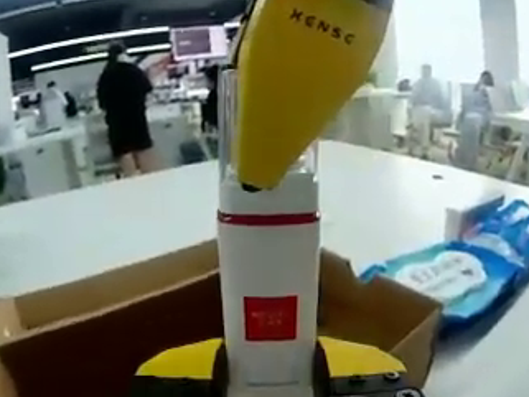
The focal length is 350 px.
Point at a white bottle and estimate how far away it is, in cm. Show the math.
Pixel: (266, 228)
Edges: (220, 250), (318, 250)
Span in the image = 318 - 220 = 98 px
Real span ≈ 2.8 cm
Distance = focal length · real span / span in the image = 350 · 2.8 / 98 = 10.0 cm
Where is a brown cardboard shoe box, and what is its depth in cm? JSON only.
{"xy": [68, 346], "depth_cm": 20.8}
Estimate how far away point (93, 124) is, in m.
2.687
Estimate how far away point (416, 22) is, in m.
4.835
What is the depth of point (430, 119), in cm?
386.0
